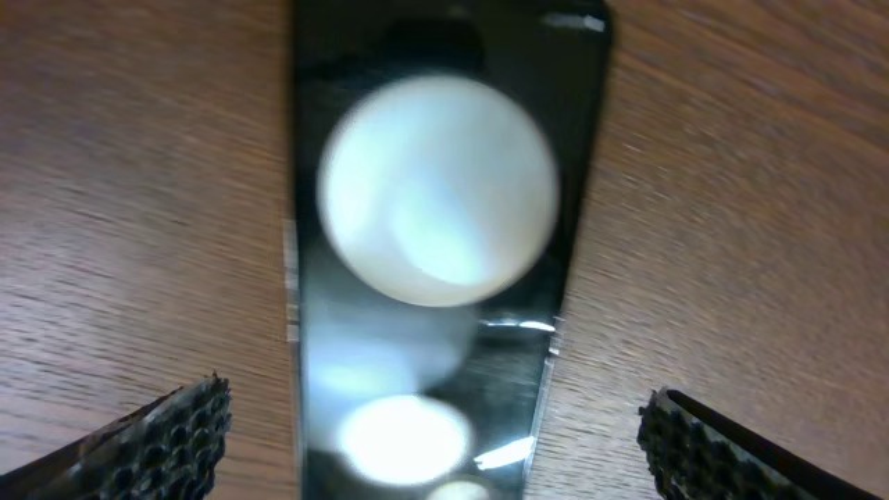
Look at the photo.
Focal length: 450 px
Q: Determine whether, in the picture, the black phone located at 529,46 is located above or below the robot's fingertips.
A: above
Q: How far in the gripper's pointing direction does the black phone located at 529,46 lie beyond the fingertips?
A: approximately 4.5 cm
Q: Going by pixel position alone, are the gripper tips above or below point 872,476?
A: above
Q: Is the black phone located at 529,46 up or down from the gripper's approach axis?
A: up
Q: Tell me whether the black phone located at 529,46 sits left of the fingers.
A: nope
